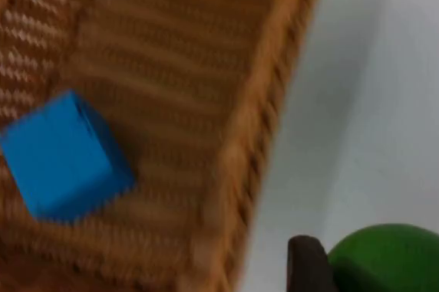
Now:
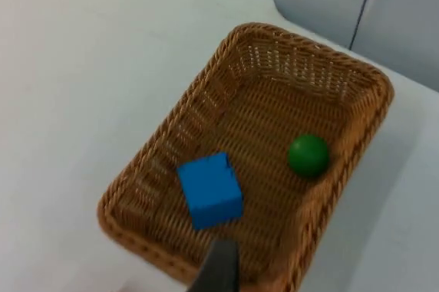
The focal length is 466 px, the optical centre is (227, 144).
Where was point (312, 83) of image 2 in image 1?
out of view
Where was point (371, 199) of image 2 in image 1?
[332, 105]
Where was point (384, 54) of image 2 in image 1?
out of view
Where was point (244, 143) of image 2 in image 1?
[123, 56]
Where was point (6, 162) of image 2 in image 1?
out of view
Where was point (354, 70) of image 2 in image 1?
out of view
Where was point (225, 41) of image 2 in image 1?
out of view
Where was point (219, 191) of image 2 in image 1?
[70, 168]
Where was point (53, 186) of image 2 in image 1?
out of view
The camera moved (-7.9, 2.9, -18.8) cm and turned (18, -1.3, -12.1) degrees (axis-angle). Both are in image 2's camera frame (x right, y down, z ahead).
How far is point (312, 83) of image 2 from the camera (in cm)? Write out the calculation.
In image 1: out of view, so can't triangulate
Depth ≈ 54.6 cm
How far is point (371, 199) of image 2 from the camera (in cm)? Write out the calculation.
In image 1: (332, 105)
Lens distortion: small
Without the rotation = (332, 105) rotated by (-18, 1.3, 12.1) degrees = (337, 278)
Shift in y = 278 - 199 = 79 px
Pixels from centre = 278 - 144 = 134 px
Depth = (focal length * move down - pixels from centre * move ahead) / shift = (466 * 2.9 - 134 * (-18.8)) / 79 = (1351.4 - (-2519.2)) / 79 = 3870.6 / 79 = 49.0 cm
